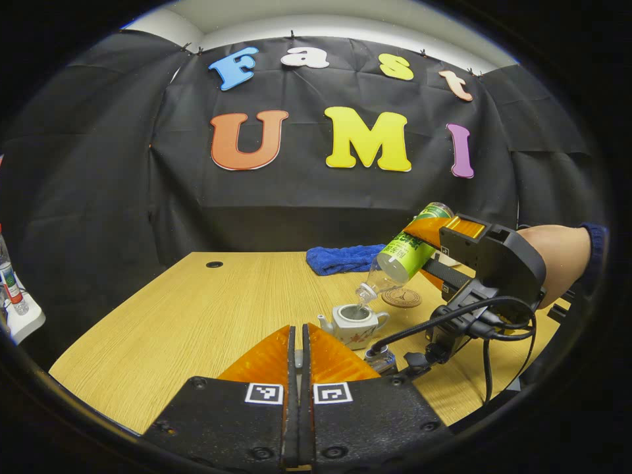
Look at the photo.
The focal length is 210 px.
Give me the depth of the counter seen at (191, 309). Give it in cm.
About 32.2 cm.
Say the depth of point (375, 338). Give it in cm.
About 27.9 cm.
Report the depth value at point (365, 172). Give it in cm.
About 73.2 cm.
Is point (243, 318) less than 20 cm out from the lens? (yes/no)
No.
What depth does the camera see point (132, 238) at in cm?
About 56.1 cm.
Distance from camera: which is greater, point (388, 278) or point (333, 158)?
Point (333, 158).
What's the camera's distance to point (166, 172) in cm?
About 63.0 cm.
